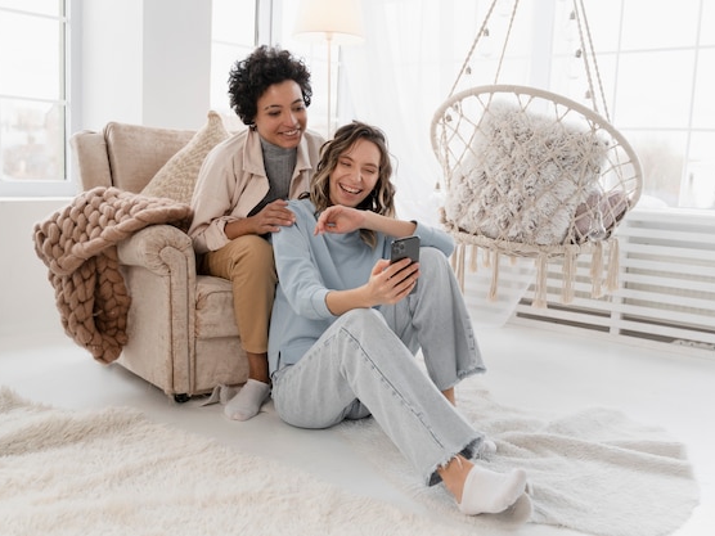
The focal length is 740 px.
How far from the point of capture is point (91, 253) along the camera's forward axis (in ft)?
6.93

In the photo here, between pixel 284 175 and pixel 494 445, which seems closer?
pixel 494 445

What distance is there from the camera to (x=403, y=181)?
152 inches

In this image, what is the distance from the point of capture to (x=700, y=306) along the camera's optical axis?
3.07 m

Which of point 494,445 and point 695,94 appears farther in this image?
point 695,94

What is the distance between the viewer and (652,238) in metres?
3.20

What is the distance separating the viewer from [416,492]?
1.59 m

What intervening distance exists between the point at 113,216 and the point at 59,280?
30 centimetres

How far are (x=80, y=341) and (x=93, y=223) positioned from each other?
360 millimetres

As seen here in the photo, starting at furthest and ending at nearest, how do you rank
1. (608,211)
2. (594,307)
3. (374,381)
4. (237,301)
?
1. (594,307)
2. (608,211)
3. (237,301)
4. (374,381)

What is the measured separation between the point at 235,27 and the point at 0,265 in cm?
184

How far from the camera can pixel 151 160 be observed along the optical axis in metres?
2.61

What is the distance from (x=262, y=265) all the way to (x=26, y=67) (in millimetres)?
1909

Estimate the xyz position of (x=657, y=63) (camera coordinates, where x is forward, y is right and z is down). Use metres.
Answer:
(3.55, 1.43, -0.97)

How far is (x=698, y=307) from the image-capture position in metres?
3.08

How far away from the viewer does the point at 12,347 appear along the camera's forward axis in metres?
2.77

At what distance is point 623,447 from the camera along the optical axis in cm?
191

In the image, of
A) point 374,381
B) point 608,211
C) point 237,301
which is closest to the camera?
point 374,381

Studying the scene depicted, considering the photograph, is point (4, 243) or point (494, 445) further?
point (4, 243)

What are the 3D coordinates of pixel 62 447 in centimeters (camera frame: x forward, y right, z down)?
(177, -71, 44)

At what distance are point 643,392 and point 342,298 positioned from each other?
1.37 m

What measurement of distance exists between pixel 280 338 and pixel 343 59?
2.46 m

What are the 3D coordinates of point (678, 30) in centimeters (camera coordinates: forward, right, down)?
(349, 150, -112)
